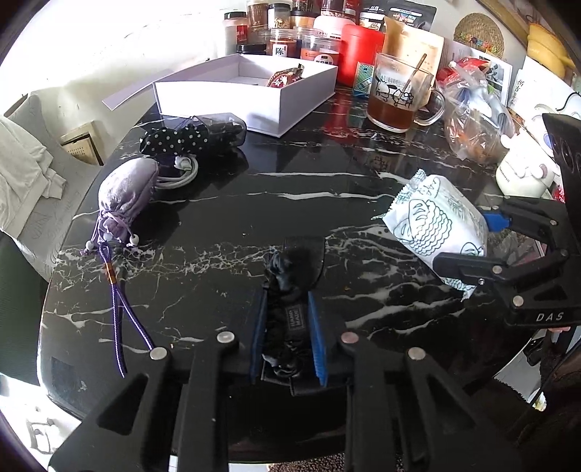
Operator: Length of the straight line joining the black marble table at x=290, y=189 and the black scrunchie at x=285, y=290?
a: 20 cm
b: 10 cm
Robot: b
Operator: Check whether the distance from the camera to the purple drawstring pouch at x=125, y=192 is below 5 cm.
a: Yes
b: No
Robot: b
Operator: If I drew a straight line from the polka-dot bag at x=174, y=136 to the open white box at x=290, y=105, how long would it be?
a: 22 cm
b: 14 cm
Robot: b
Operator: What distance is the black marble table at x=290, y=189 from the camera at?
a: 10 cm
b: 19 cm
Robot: b
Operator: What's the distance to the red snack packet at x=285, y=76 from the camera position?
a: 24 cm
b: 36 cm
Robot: a
